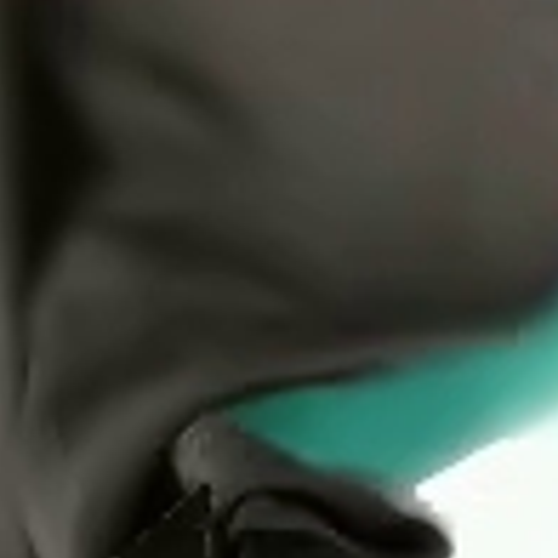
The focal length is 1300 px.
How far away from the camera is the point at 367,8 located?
0.238 metres

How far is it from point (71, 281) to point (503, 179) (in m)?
0.089

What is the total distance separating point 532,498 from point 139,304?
0.283 ft

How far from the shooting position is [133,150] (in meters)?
0.257

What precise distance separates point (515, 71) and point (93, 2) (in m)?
0.080

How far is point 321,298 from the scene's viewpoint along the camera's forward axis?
0.838ft

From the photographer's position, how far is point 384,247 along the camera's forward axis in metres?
0.249

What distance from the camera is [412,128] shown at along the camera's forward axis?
0.241 m

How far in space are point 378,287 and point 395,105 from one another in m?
0.035

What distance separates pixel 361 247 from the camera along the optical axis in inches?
9.85

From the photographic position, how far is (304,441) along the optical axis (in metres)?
0.268

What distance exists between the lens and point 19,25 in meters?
0.254

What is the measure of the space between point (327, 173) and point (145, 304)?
0.047m

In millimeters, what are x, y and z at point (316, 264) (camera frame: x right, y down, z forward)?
(7, -3, 254)

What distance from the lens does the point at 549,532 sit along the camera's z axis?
0.852 feet

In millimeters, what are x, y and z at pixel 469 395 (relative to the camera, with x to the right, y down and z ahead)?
(37, 23, 257)

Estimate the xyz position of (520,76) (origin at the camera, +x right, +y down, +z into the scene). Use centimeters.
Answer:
(4.2, -3.5, 23.5)
